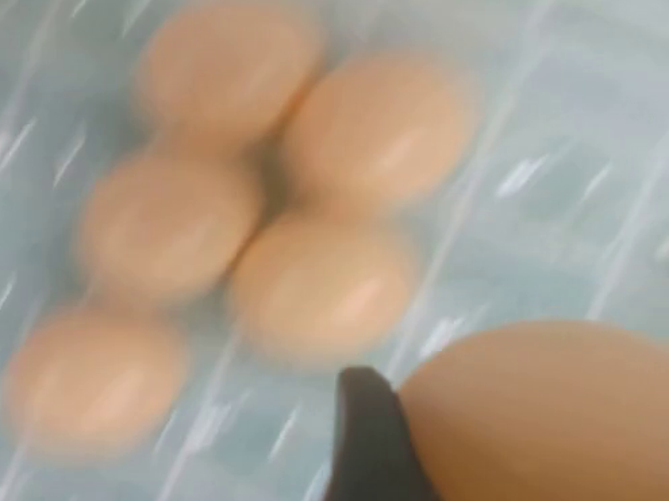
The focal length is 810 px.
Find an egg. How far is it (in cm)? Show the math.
Position in the image: (322, 285)
Endpoints: (235, 272), (404, 309)
Apparent span = sqrt((404 - 235)**2 + (309 - 272)**2) = 173 px
True span ~ 5.0 cm
Distance from the camera = focal length * true span / apparent span = 810 * 5.0 / 173 = 23.4 cm
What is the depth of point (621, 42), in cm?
24.5
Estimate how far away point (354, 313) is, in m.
0.228
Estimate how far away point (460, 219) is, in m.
0.252
